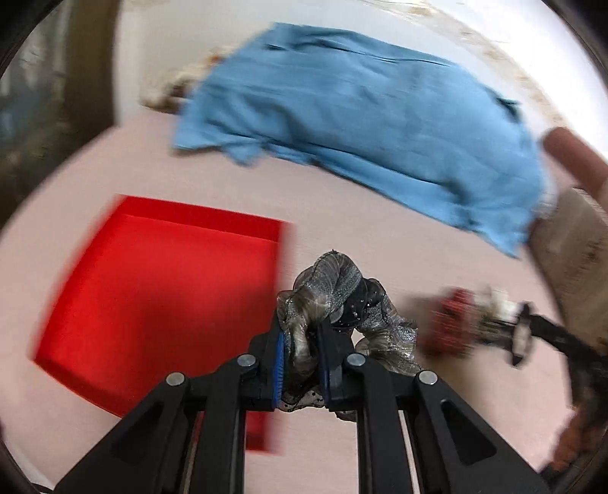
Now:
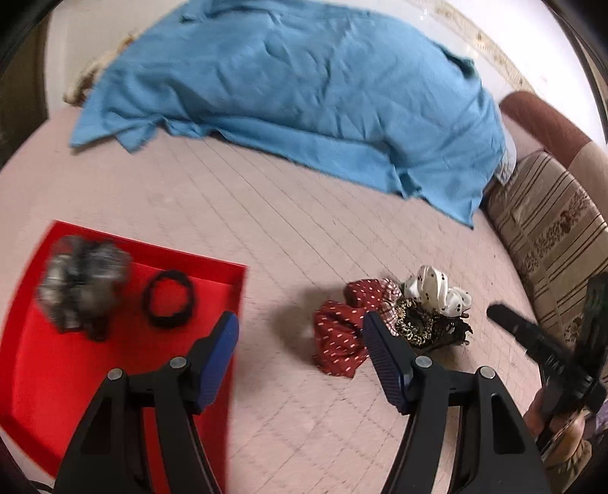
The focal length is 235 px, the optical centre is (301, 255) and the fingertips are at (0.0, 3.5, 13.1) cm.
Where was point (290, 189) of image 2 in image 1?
[385, 217]
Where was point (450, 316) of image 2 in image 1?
[510, 322]
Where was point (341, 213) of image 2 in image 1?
[424, 241]
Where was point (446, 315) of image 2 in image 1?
[506, 321]
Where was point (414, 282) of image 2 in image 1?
[478, 297]
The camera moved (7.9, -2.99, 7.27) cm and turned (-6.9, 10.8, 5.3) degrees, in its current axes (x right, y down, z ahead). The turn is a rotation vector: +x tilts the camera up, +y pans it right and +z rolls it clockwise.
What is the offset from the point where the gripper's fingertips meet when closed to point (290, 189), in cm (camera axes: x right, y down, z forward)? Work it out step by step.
Match in image 1: (385, 217)
Lens distortion: too large to triangulate
Depth by eye ~ 33.3 cm
Right of the camera ~ -1.6 cm
Down from the camera ~ -9.6 cm
Offset = (right, down, depth) - fingertips = (-1.6, -9.6, 33.3) - (0.0, 3.5, 13.1) = (-1.6, -13.1, 20.2) cm
Between the fingers? no
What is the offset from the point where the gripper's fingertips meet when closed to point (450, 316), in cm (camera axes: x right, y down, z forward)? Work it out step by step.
Match in image 1: (510, 322)
Lens distortion: too large to triangulate
Depth by eye ~ 21.5 cm
Right of the camera ~ 16.6 cm
Down from the camera ~ 6.8 cm
Offset = (right, down, depth) - fingertips = (16.6, 6.8, 21.5) - (0.0, 3.5, 13.1) = (16.6, 3.3, 8.4) cm
Between the fingers? no
